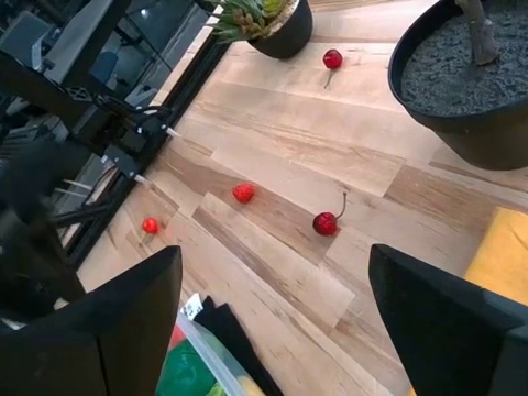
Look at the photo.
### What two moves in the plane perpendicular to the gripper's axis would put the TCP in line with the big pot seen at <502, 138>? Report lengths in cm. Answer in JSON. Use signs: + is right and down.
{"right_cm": 15.0, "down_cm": -1.3}

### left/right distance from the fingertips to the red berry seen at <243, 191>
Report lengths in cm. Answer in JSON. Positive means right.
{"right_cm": -1.6}

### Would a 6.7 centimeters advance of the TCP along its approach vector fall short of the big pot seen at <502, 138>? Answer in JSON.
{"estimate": true}

